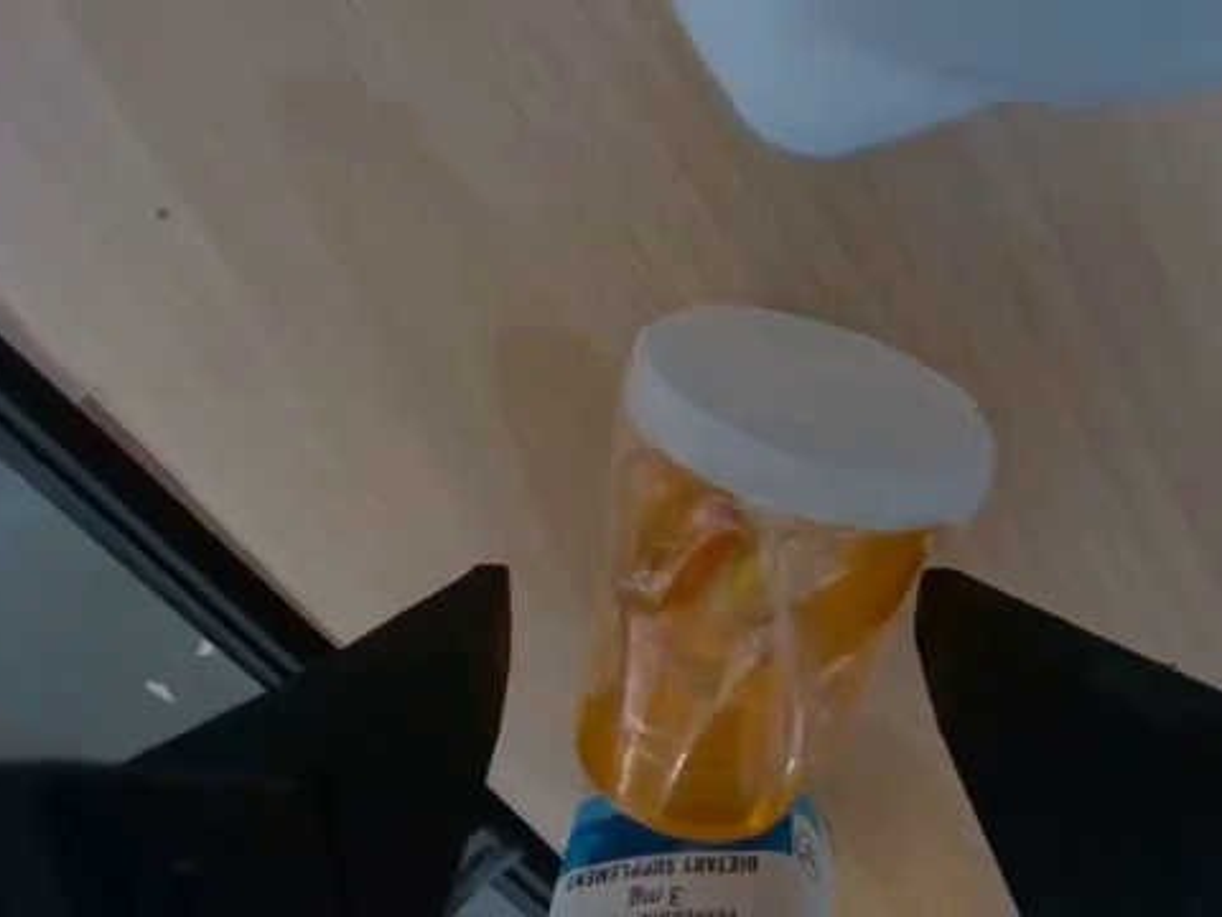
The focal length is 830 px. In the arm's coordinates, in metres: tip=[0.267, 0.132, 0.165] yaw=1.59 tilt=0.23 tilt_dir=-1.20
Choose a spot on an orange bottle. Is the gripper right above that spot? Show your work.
Orange bottle: at (800, 444)
Where the gripper would land: (733, 609)
Error right in the image: about 0.007 m
Error up in the image: about 0.025 m
Image right, in the arm's axes = (cos(yaw), sin(yaw)) = (cos(1.59), sin(1.59)) = (-0.019, 1.000)
Image up, in the arm's axes = (-sin(yaw), cos(yaw)) = (-1.000, -0.019)
Move = error right * image right + error up * image up = 0.007 * (-0.019, 1.000) + 0.025 * (-1.000, -0.019) = (-0.025, 0.007) m
New position = tip + move = (0.267, 0.132) + (-0.025, 0.007) = (0.242, 0.139) m
Length of the move = sqrt((-0.025)^2 + 0.007^2) = 0.026 m
Lined up (within 0.02 m)? 0.026 >= 0.02, so no
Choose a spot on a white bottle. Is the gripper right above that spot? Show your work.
White bottle: at (846, 72)
Where the gripper would land: (733, 609)
Error right in the image: about 0.010 m
Error up in the image: about 0.064 m
Image right, in the arm's axes = (cos(yaw), sin(yaw)) = (cos(1.59), sin(1.59)) = (-0.019, 1.000)
Image up, in the arm's axes = (-sin(yaw), cos(yaw)) = (-1.000, -0.019)
Move = error right * image right + error up * image up = 0.010 * (-0.019, 1.000) + 0.064 * (-1.000, -0.019) = (-0.064, 0.009) m
New position = tip + move = (0.267, 0.132) + (-0.064, 0.009) = (0.203, 0.141) m
Length of the move = sqrt((-0.064)^2 + 0.009^2) = 0.065 m
Lined up (within 0.02 m)? 0.065 >= 0.02, so no
